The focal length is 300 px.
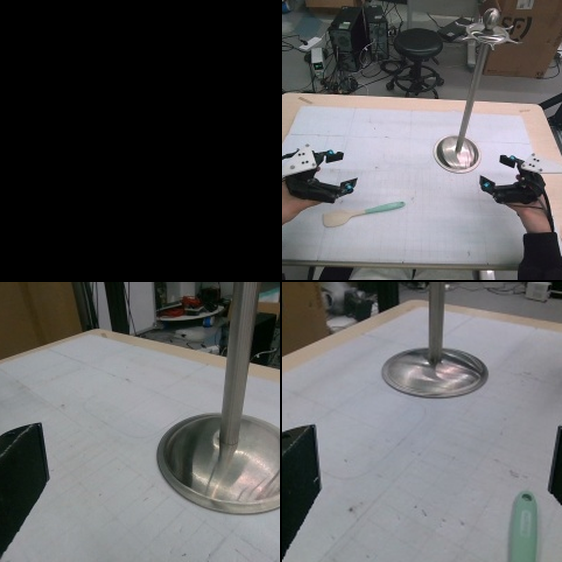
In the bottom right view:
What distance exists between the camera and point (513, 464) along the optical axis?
287 millimetres

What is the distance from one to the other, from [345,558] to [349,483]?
2.76 inches

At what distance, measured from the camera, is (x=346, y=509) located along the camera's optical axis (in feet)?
0.79

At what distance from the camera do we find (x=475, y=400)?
37.3 centimetres

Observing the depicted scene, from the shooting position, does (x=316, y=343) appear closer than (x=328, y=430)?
No

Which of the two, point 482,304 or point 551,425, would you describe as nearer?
point 551,425

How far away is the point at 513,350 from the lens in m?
0.49

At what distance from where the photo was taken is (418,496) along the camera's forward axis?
25.5 centimetres

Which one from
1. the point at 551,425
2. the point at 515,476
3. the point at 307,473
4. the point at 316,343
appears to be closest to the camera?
the point at 307,473

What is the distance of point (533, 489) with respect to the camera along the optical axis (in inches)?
10.37

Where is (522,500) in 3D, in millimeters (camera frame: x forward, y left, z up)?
(252, -83, -65)

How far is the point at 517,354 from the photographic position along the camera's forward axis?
478 mm

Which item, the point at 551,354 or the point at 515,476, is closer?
the point at 515,476

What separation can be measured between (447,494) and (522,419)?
140 mm

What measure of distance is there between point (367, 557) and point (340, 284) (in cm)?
261.4

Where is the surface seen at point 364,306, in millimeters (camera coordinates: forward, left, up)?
(2366, 456, 913)

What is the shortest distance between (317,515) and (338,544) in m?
0.03

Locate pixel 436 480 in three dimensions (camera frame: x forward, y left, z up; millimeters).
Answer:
(269, -13, -53)

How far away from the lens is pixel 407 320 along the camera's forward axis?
61.1 centimetres

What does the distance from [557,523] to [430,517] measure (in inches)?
3.83

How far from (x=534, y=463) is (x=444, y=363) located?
207 millimetres

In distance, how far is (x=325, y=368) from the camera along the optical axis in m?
0.44

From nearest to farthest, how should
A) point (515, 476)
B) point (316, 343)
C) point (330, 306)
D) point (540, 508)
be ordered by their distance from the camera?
point (540, 508) → point (515, 476) → point (316, 343) → point (330, 306)
